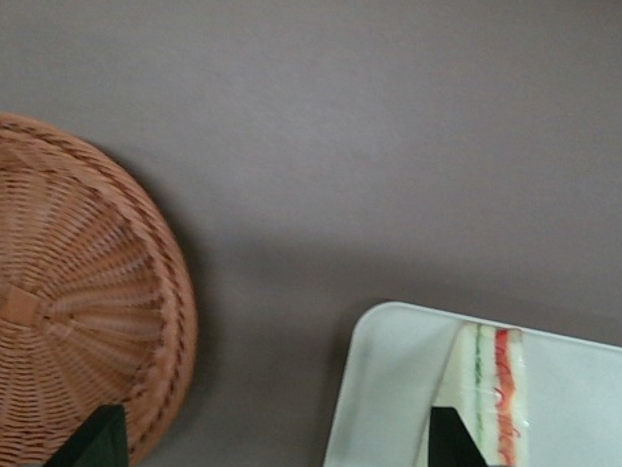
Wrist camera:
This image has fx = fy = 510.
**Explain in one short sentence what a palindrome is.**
A palindrome is a word or phrase that reads the same forwards and backwards.

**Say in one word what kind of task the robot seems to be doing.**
Picking

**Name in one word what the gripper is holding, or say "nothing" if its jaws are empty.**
Nothing

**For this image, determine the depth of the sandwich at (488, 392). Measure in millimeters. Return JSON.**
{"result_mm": 371}

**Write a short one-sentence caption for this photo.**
A round wicker item and a pale tray with a wrapped, layered item on it sit on a plain grey surface.

